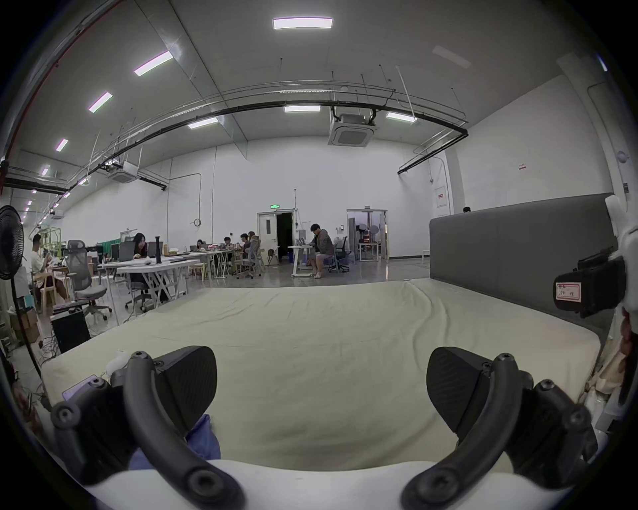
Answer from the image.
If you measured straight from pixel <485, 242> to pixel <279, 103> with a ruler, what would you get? approx. 412 cm
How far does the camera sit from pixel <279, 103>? approx. 299 cm
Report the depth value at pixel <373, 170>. approx. 715 cm
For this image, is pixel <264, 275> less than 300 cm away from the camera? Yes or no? no
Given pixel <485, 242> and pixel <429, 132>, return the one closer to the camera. pixel <485, 242>
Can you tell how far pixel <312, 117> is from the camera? approx. 557 cm
